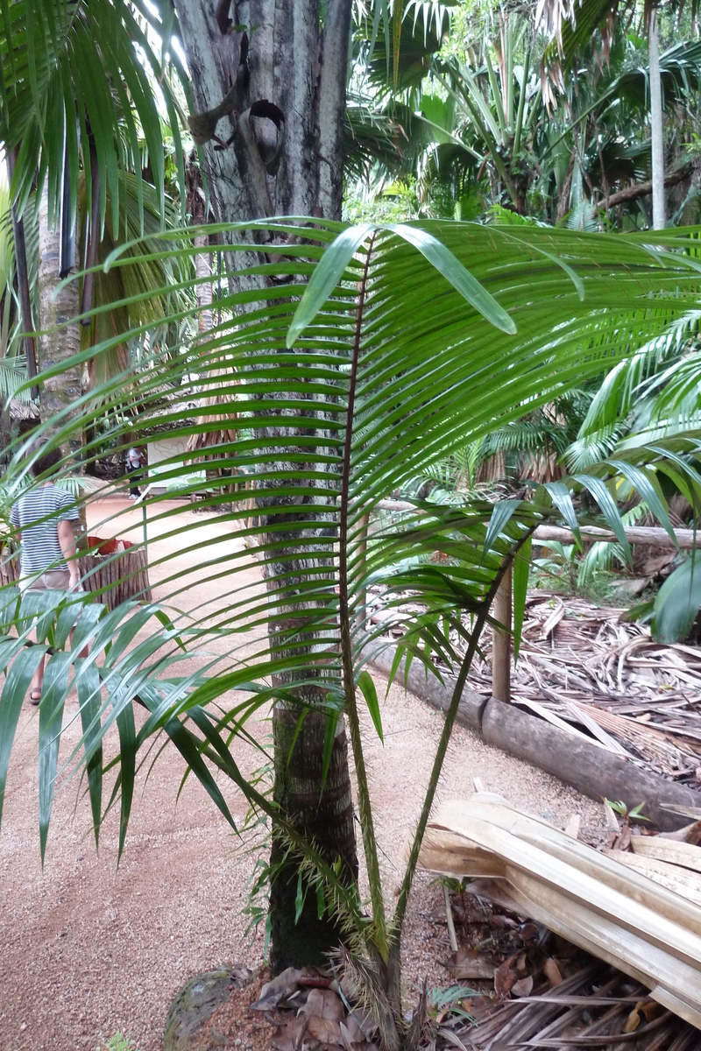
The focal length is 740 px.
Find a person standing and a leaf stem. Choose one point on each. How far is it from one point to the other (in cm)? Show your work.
Person standing: at (46, 541), depth ≈ 505.1 cm
Leaf stem: at (343, 638), depth ≈ 205.7 cm
Difference across the image ≈ 207.9 cm
Depth difference = 505.1 - 205.7 = 299.4 cm
Total distance = √(difference across the image² + depth difference²) = √(207.9² + 299.4²) = 364.5 cm
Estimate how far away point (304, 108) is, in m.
2.333
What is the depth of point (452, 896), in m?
3.035
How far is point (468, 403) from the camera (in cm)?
186.9
